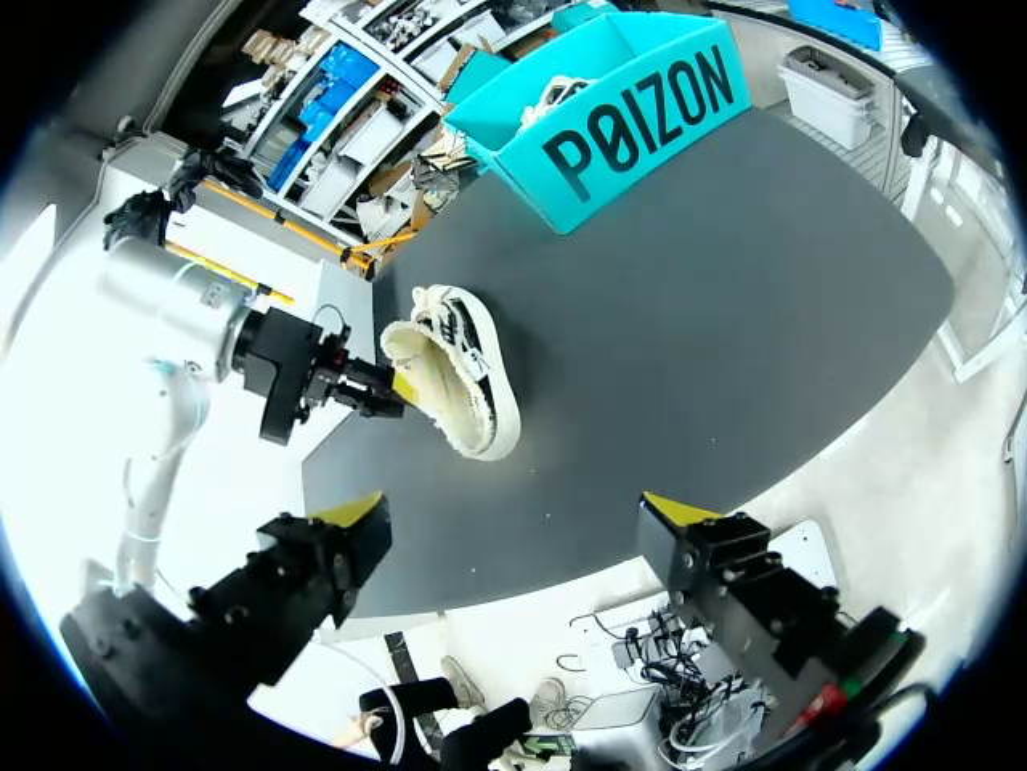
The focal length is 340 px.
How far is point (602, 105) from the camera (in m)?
0.268
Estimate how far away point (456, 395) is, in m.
0.368
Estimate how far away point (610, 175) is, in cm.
35.2
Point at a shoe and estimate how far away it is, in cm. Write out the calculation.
Position in the image: (456, 378)
Edge pixels: (397, 393), (502, 359)
Size in the image = sqrt((502 - 397)**2 + (393 - 359)**2) = 110 px
Physical size ~ 12.2 cm
Distance = focal length * physical size / size in the image = 340 * 12.2 / 110 = 37.7 cm
